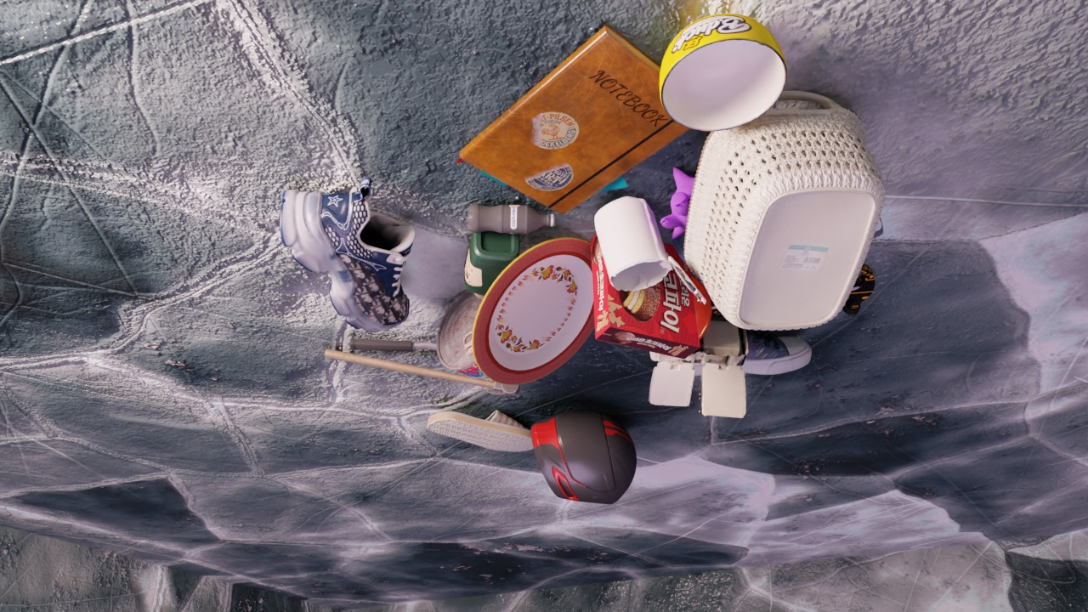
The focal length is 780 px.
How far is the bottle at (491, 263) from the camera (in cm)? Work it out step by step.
Opposite edges: (483, 231), (483, 295)
Real size parallel to the image plane ≈ 8.5 cm
Size in pixels = 295 - 231 = 64 px
Distance = focal length * real size / size in pixels = 780 * 8.5 / 64 = 103.6 cm
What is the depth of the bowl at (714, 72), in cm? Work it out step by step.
Opposite edges: (659, 72), (786, 72)
Real size parallel to the image plane ≈ 12.1 cm
Size in pixels = 786 - 659 = 127 px
Distance = focal length * real size / size in pixels = 780 * 12.1 / 127 = 74.3 cm
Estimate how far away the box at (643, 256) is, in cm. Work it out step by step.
Opposite edges: (639, 198), (703, 303)
Real size parallel to the image plane ≈ 15.0 cm
Size in pixels = sqrt((703 - 639)^2 + (303 - 198)^2) = 123 px
Distance = focal length * real size / size in pixels = 780 * 15.0 / 123 = 95.1 cm
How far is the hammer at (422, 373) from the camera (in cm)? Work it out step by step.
Opposite edges: (323, 353), (517, 392)
Real size parallel to the image plane ≈ 32.9 cm
Size in pixels = sqrt((517 - 323)^2 + (392 - 353)^2) = 198 px
Distance = focal length * real size / size in pixels = 780 * 32.9 / 198 = 129.6 cm
